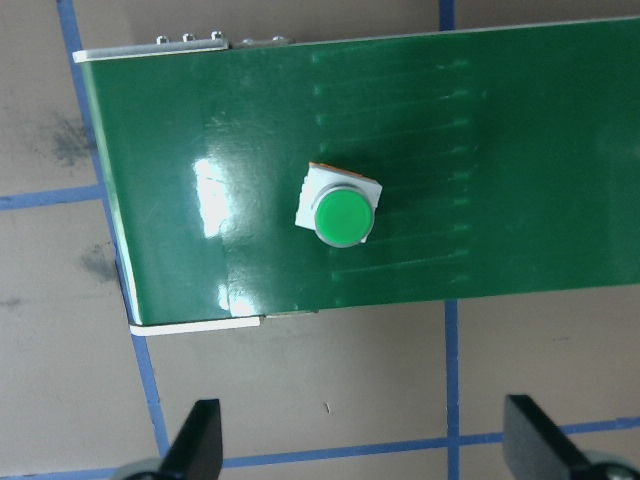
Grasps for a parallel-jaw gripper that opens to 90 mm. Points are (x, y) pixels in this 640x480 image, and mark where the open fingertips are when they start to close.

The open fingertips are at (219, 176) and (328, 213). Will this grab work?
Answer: No

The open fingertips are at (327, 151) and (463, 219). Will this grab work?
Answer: No

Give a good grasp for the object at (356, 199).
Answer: [[282, 184], [389, 219]]

